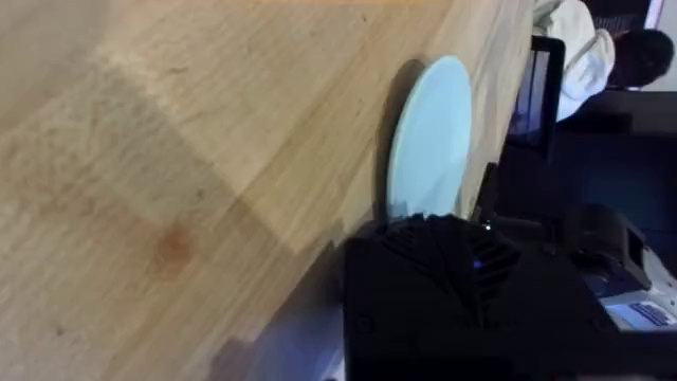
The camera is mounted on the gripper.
Prompt: What is the depth value of pixel (570, 68)? Use a full sentence.
Response: Relative to the camera, pixel (570, 68) sits at a depth of 1.324 m.

Prompt: Please compute the straight-line distance between pixel (579, 64) and pixel (232, 179). Use a full sentence.
Response: The vector from pixel (579, 64) to pixel (232, 179) has a length of 1.556 m.

Prompt: Depth estimate for pixel (232, 179), please. Tell me briefly.
Response: The range from the camera to pixel (232, 179) is 0.103 m.

Prompt: Find the distance between pixel (455, 267) and the camera. Tell me briefly.
Response: The range from the camera to pixel (455, 267) is 0.152 m.

Prompt: quick q: pixel (462, 252) under 0.1 m from the cam? Yes or no?
Response: No.

Prompt: Looking at this photo, what's the depth of pixel (579, 64)? Tell me briefly.
Response: The depth at pixel (579, 64) is 1.320 m.

Prompt: What is the distance between pixel (455, 267) and pixel (462, 252), measured point to point? Use a full sentence.
Response: A straight line from pixel (455, 267) to pixel (462, 252) would be 0.012 m long.

Prompt: Where along the depth axis is pixel (112, 249), counting from the camera? Tell me briefly.
Response: Looking through the camera, pixel (112, 249) is about 0.077 m away.

